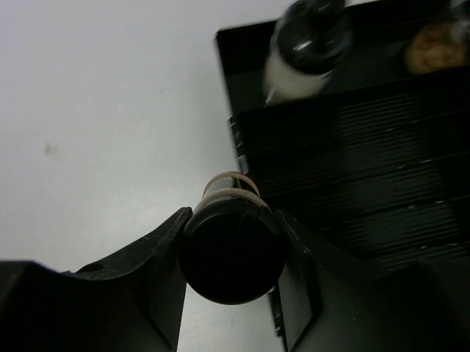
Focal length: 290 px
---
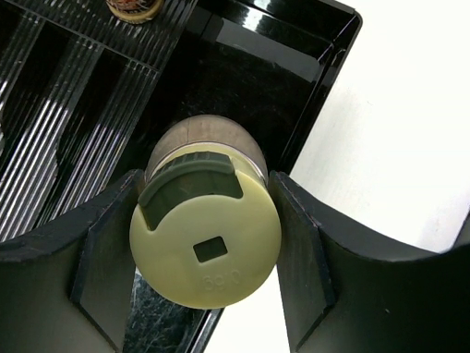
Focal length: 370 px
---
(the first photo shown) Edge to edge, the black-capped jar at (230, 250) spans 40 millimeters.
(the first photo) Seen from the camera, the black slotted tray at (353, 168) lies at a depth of 312 millimeters.
